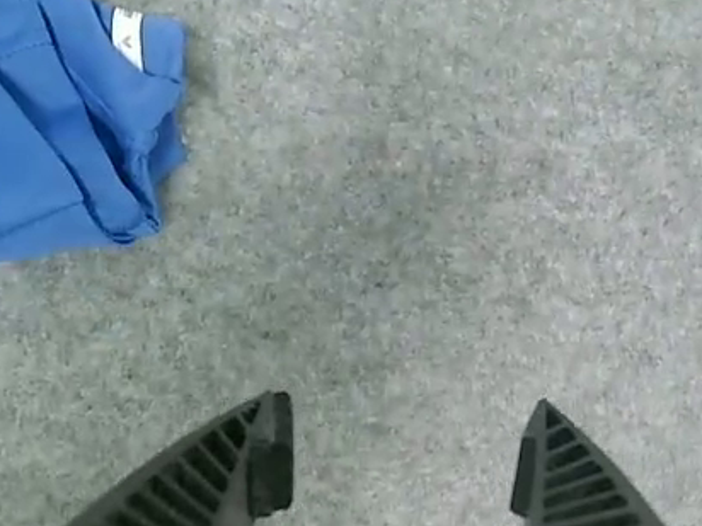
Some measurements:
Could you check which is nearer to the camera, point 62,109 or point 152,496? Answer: point 152,496
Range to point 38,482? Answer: 27.6 cm
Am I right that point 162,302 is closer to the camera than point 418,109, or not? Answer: yes
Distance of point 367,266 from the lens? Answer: 33.6 cm
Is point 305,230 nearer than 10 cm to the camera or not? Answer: no
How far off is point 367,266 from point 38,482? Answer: 15.6 cm
